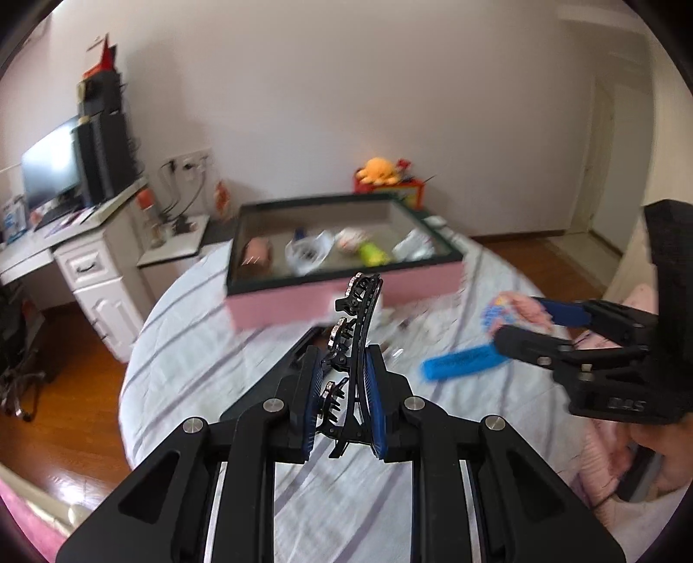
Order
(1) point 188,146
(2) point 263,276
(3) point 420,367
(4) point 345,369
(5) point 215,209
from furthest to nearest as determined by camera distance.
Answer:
(5) point 215,209
(1) point 188,146
(2) point 263,276
(3) point 420,367
(4) point 345,369

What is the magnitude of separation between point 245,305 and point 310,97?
121.4cm

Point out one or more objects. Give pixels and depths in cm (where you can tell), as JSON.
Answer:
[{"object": "pastel brick model", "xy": [509, 310], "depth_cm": 14.6}, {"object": "pink box", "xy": [303, 303], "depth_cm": 27.5}, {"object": "white desk", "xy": [100, 277]}, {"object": "black hair clip", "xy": [353, 342], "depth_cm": 11.7}, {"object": "round table", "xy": [195, 347], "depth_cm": 24.7}, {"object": "blue highlighter", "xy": [459, 362], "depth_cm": 22.8}]

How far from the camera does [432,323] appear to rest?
28.5 cm

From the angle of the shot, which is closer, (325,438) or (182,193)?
(325,438)

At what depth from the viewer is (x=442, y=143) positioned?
1370 mm

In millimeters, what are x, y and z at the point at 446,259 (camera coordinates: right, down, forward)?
(125, -30, 293)

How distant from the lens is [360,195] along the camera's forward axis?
0.47 meters

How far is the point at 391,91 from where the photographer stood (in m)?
1.12

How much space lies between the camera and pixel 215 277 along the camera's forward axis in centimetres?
34.8

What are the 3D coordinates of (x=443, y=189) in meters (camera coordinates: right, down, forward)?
(0.674, -0.621, 1.569)

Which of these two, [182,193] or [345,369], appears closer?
[345,369]

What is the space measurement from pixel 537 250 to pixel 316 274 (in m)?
2.52

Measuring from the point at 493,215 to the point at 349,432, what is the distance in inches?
86.92

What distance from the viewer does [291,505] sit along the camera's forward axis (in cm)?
13.6

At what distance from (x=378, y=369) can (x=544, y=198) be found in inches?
108.53

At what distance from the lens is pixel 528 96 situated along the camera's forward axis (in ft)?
4.07

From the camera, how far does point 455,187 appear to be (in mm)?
1585
